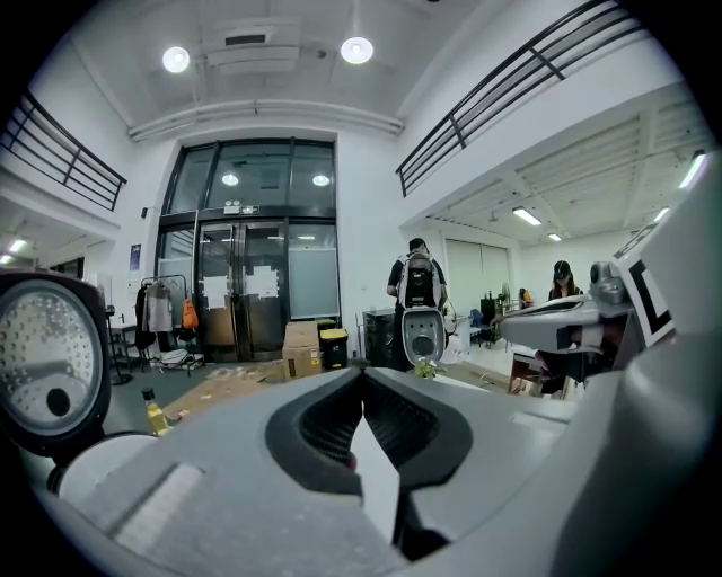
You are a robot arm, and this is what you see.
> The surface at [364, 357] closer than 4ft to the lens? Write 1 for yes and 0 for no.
0
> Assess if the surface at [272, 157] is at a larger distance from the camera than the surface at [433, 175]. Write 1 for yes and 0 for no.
1
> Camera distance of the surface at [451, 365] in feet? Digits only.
7.3
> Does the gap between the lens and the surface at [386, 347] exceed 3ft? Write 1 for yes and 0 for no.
1
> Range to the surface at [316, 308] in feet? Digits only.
9.7
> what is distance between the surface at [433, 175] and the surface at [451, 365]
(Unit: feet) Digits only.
9.2
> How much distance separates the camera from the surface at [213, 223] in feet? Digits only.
7.7
